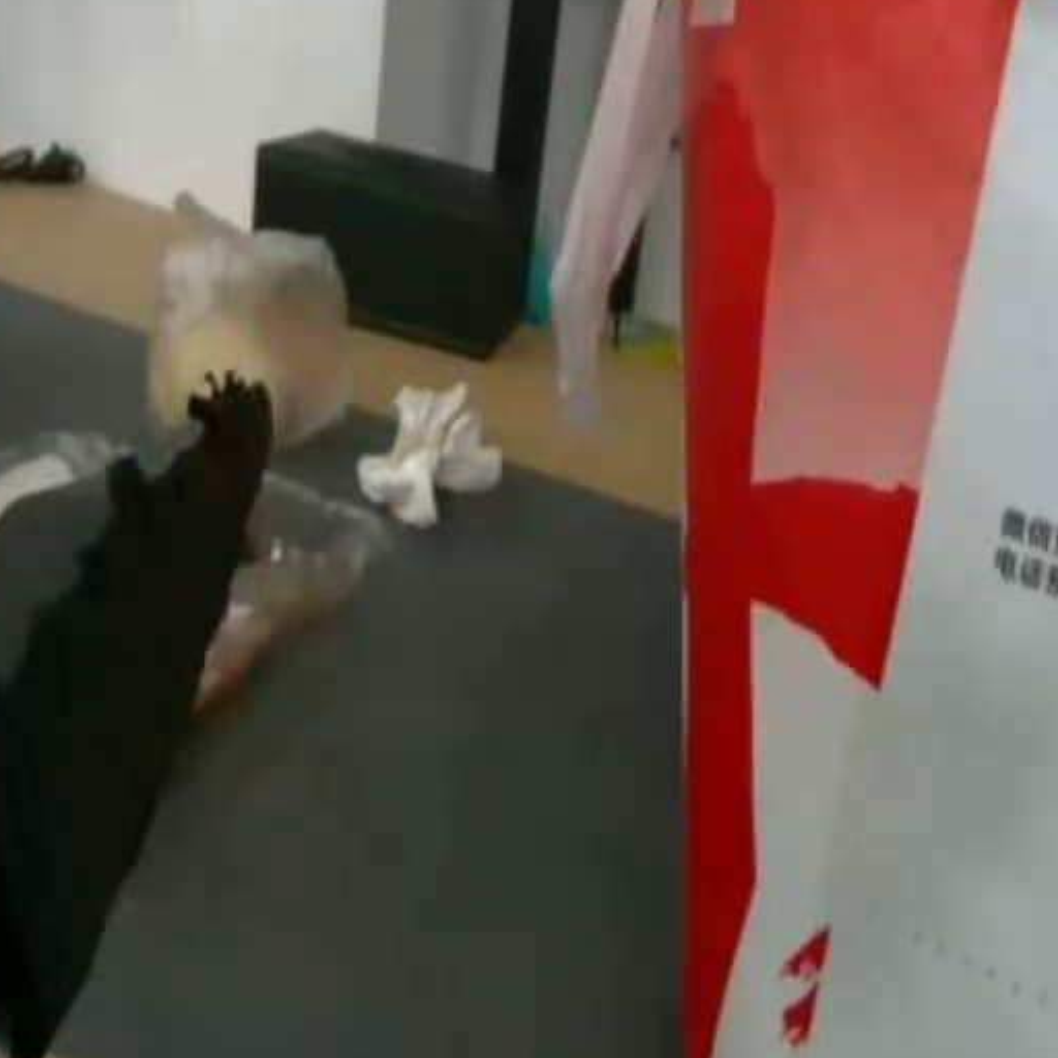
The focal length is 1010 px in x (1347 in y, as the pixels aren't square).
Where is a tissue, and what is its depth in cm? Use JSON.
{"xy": [428, 453], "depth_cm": 54.4}
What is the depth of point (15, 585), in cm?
7.9
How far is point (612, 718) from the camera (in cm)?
43.5
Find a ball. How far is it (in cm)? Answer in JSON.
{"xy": [249, 317], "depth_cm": 53.8}
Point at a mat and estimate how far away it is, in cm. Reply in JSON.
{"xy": [439, 751], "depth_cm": 39.4}
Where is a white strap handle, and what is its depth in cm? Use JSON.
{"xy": [633, 118], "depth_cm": 25.6}
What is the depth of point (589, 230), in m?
0.269
